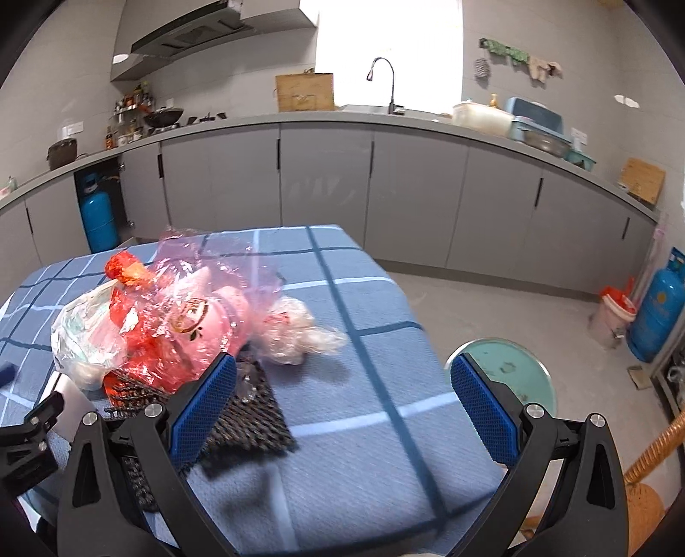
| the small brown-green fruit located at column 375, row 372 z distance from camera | can't see any small brown-green fruit |
| closer to camera (the surface at column 154, row 136 vs the surface at column 268, row 405) | the surface at column 268, row 405 |
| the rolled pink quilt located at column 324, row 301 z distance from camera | not in the image |
| the pink plastic bag located at column 206, row 309 distance from lens | 7.0 inches |
| tabletop (x, y) | column 364, row 429 |
